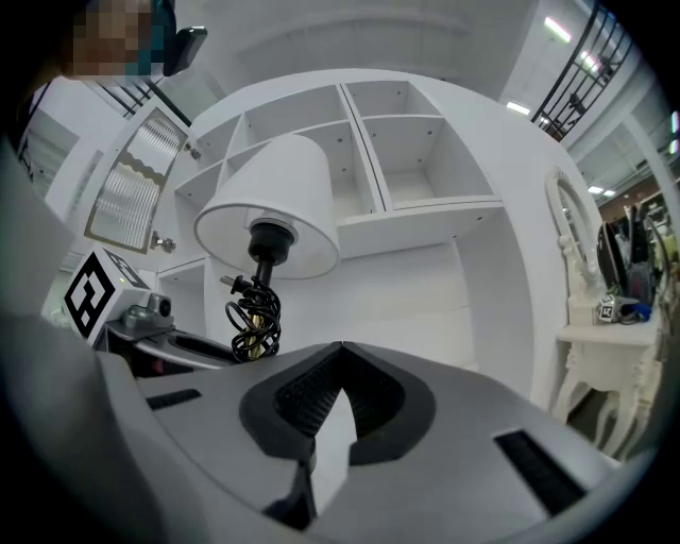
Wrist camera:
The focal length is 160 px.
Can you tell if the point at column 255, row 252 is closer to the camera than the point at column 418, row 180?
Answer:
yes
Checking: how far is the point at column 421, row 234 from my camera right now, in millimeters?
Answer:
400
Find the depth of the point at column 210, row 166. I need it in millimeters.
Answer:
407
